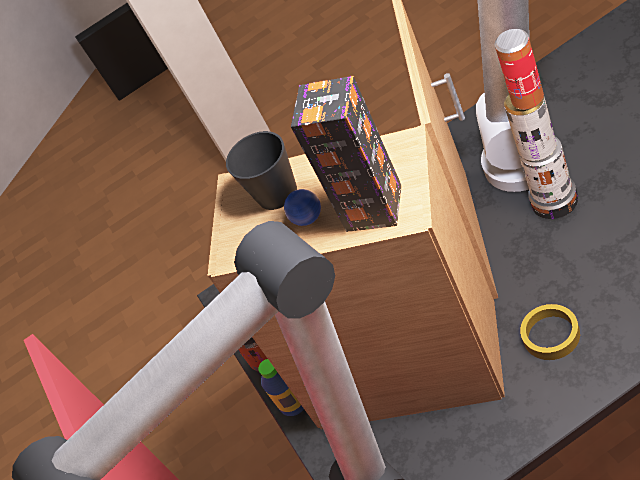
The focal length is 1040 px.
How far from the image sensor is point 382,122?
342.8 cm

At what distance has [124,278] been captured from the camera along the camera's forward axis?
3399mm

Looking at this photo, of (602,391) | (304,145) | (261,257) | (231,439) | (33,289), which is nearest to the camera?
(261,257)

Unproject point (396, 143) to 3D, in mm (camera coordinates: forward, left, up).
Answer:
(1484, -109, 137)

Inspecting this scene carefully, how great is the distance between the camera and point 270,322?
1532mm

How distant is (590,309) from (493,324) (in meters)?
0.16

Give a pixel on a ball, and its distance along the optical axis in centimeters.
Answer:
(302, 207), 140.9 centimeters

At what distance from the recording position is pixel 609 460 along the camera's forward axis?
2450 mm

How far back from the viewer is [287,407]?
1.79 m

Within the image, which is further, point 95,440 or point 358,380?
point 358,380

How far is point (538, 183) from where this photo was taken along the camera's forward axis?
1816 millimetres

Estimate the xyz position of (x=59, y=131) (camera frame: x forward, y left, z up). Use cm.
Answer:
(402.7, 100.7, 42.0)

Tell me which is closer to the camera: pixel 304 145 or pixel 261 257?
pixel 261 257

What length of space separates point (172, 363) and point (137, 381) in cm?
5.3

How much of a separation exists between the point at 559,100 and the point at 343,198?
85.2 cm

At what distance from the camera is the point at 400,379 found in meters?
1.65

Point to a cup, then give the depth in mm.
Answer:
(256, 161), 1498 mm

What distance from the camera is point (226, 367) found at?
302.2cm

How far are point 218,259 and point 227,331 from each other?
0.861ft
